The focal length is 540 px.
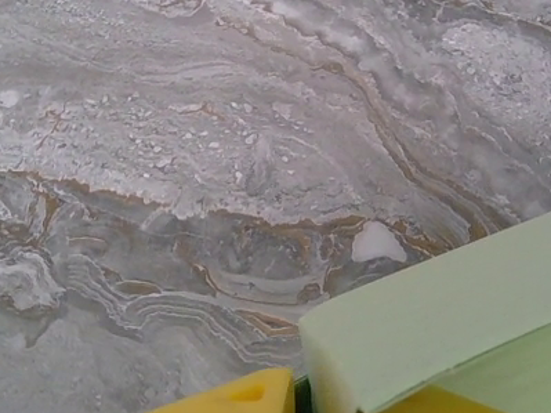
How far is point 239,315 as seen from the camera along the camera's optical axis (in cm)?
20.6

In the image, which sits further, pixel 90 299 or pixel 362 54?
pixel 362 54

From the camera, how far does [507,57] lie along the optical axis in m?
0.255

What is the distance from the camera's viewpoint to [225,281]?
21.2 centimetres

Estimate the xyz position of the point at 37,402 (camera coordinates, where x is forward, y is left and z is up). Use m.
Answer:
(0.196, 0.083, -0.068)

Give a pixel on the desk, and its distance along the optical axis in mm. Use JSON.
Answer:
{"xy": [214, 69], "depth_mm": 258}

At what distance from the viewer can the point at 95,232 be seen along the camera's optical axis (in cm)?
22.4

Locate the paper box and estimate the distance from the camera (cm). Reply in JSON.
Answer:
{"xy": [530, 304], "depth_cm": 7.9}

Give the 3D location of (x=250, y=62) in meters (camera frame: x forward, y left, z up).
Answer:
(0.259, 0.012, 0.069)

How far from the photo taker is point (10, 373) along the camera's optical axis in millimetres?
201

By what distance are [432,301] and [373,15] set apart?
21.7cm

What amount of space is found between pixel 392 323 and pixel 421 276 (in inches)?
0.53

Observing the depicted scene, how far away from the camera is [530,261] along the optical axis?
0.089 metres

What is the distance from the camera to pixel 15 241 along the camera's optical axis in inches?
8.80

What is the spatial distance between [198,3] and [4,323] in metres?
0.174

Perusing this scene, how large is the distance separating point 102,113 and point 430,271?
19.5 centimetres

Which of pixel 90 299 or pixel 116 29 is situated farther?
pixel 116 29

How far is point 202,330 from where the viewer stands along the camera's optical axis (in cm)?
20.4

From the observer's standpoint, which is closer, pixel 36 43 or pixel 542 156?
pixel 542 156
